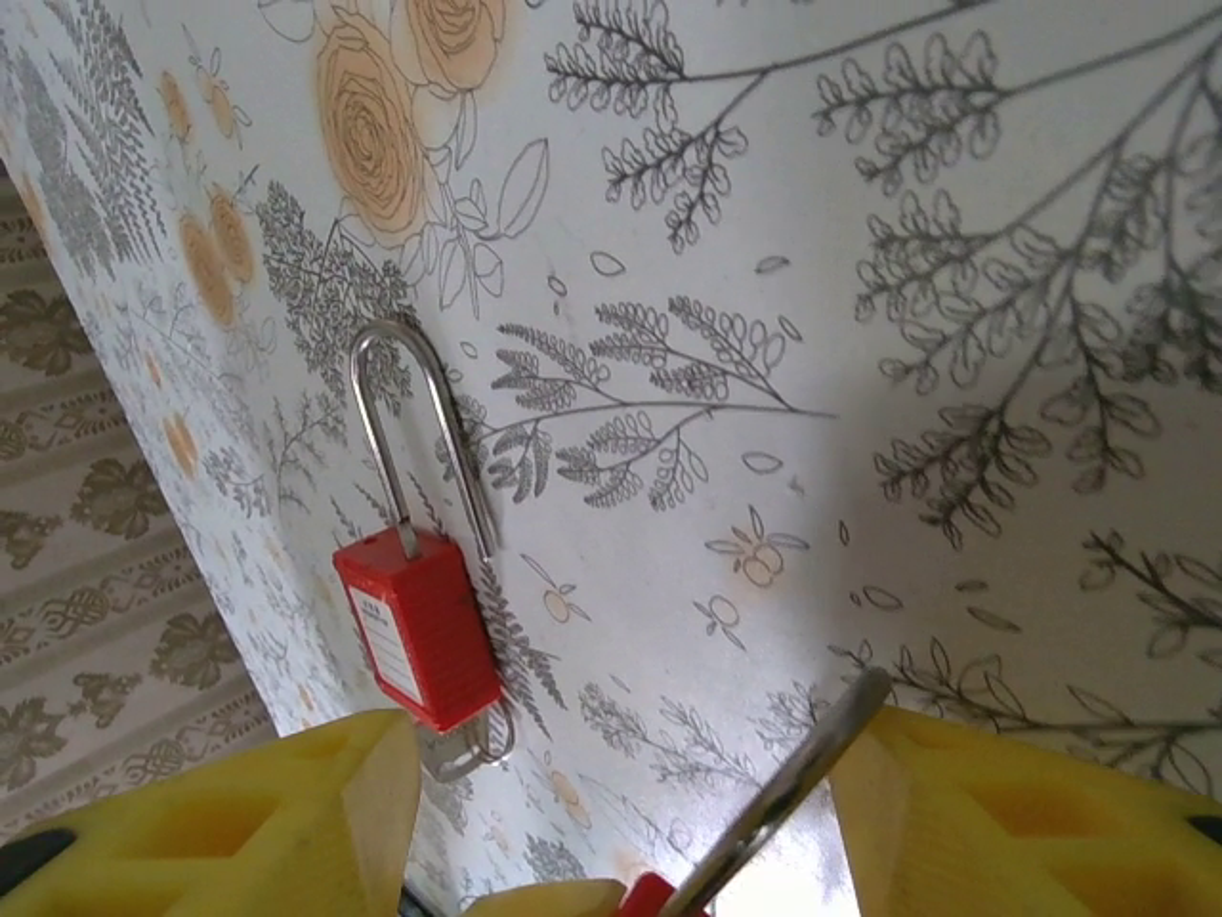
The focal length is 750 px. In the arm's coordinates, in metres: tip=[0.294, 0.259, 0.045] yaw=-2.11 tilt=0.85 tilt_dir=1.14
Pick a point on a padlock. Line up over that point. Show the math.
Padlock: pixel (409, 591)
Spot straight below the gripper: (783, 622)
Error right in the picture ~ -0.092 m
Error up in the picture ~ -0.040 m, ignoring height (the point only appears above the landing spot because of the viewpoint)
Picture right, in the arm's axes = (cos(yaw), sin(yaw)) = (cos(-2.11), sin(-2.11)) = (-0.513, -0.858)
Picture up, in the arm's axes = (-sin(yaw), cos(yaw)) = (0.858, -0.513)
Move = error right * picture right + error up * picture up = -0.092 * (-0.513, -0.858) + (-0.040) * (0.858, -0.513) = (0.013, 0.099) m
Target = tip + move = (0.294, 0.259) + (0.013, 0.099) = (0.307, 0.358) m
Length of the move = sqrt(0.013**2 + 0.099**2) = 0.100 m
Lined up already (within 0.02 m)? 0.100 >= 0.02, so no
